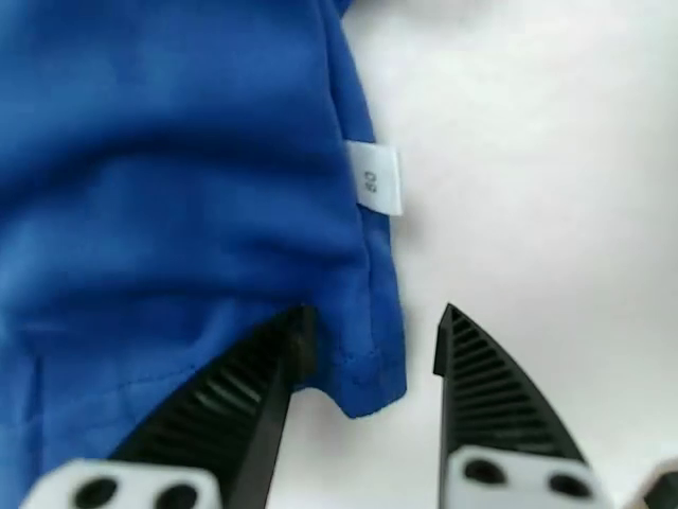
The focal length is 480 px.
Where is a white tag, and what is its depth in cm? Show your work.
Position in the image: (376, 181)
Opposite edges: (371, 143), (378, 213)
Size in the image = √((378 - 371)² + (213 - 143)²) = 70 px
True size ≈ 1.8 cm
Depth = focal length · true size / size in the image = 480 · 1.8 / 70 = 12.3 cm
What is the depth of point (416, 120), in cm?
11.9
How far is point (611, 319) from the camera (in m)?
0.133
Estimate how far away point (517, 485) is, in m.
0.073
